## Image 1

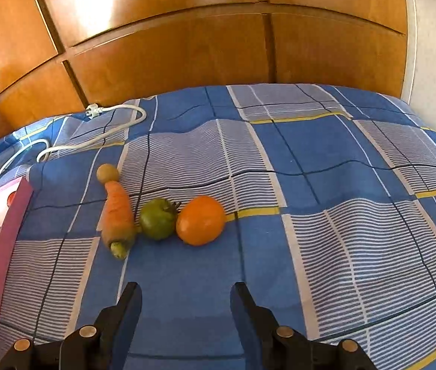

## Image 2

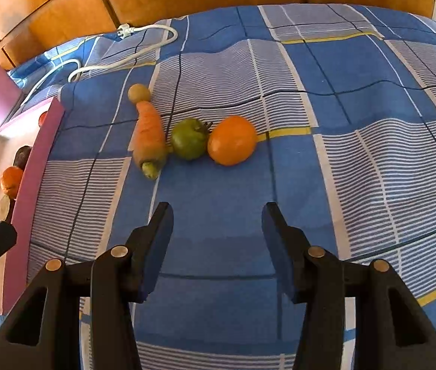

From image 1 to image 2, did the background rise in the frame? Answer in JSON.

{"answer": "yes"}

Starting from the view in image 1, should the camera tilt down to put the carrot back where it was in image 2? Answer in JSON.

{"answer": "yes"}

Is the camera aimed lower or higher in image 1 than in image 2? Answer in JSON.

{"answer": "higher"}

